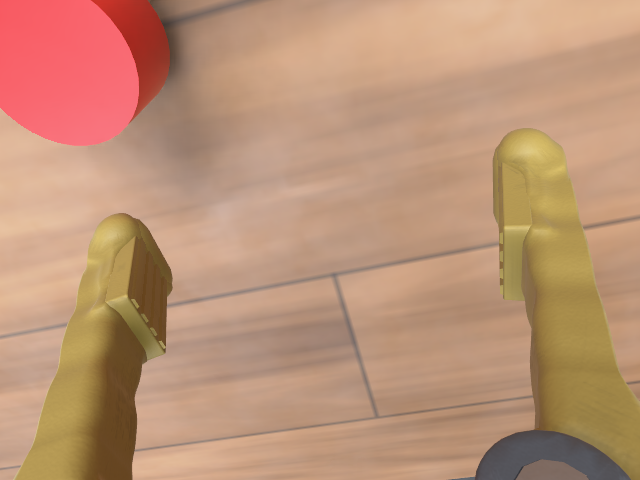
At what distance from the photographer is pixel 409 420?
282 mm

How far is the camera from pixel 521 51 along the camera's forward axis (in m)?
0.154

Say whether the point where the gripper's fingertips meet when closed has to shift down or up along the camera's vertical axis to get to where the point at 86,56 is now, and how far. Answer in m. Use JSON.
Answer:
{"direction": "up", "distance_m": 0.040}

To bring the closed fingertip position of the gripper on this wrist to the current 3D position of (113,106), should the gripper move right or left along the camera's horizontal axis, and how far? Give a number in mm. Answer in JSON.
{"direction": "left", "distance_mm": 57}

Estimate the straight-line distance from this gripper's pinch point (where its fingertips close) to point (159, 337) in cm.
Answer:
5.6

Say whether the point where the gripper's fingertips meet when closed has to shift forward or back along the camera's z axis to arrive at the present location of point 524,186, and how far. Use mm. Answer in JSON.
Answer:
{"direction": "back", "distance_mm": 33}

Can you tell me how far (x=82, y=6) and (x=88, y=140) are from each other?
1.44 inches

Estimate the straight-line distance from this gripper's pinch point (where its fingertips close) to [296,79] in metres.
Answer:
0.056

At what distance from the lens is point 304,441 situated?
0.297 m

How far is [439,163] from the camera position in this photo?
0.179 meters

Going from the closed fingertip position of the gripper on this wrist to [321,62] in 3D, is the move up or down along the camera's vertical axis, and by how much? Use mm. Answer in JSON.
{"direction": "up", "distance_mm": 54}

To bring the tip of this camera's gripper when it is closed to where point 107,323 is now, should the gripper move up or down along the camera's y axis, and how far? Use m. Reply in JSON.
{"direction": "down", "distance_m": 0.027}

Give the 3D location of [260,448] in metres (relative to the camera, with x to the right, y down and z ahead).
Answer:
(-0.040, 0.141, 0.302)

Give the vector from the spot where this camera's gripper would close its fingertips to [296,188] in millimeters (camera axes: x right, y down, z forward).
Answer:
(-9, -13, 50)

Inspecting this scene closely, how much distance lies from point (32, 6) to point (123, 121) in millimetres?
33

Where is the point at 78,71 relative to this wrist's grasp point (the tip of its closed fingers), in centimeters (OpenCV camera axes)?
(-6.4, -3.7, -1.5)

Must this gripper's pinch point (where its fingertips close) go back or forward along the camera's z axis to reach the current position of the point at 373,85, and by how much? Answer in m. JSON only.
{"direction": "forward", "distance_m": 0.026}

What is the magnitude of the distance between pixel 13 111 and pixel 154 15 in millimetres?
50

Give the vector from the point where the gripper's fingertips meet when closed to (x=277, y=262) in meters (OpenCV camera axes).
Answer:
(-0.019, 0.019, 0.073)

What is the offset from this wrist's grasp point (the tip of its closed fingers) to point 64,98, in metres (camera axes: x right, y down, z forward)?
(-0.071, -0.031, -0.011)
